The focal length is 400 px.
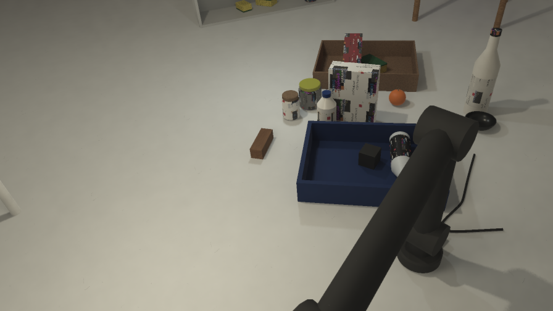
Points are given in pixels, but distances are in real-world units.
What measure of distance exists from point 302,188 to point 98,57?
147.7 centimetres

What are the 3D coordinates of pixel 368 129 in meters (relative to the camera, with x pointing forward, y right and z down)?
(1.309, 0.297, -0.083)

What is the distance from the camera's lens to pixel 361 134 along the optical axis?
52.19 inches

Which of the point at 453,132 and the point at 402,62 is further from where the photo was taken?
the point at 402,62

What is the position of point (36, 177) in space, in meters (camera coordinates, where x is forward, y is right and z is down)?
(1.352, -0.803, 0.073)

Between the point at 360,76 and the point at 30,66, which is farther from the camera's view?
the point at 30,66

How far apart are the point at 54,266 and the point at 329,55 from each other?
4.482ft

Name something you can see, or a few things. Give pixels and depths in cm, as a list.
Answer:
- bottle (399, 151): 119.6 cm
- jar (309, 93): 147.1 cm
- box (354, 91): 132.7 cm
- cube (369, 156): 121.3 cm

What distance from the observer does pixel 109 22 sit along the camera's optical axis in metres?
2.44

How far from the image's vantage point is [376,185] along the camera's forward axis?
1083 mm

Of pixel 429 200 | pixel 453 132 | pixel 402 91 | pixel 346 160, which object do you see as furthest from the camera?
pixel 402 91

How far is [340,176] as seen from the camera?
1.23 m

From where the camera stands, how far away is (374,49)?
5.867ft

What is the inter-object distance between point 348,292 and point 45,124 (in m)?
1.50

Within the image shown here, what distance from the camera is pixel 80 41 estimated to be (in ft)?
7.39

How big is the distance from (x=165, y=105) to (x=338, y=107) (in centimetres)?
70.8

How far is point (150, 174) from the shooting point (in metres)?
1.31

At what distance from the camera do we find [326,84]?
5.297 feet
